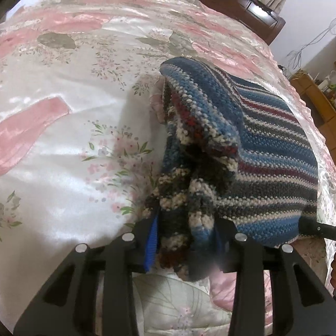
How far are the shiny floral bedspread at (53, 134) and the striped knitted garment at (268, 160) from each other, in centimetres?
About 19.3 cm
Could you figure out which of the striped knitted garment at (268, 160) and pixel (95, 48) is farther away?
Pixel (95, 48)
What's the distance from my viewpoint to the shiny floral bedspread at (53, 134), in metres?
About 0.104 m
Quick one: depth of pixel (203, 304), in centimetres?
About 8.8 cm
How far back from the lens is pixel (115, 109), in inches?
About 5.7 in
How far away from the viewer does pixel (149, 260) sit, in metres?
About 0.068 m
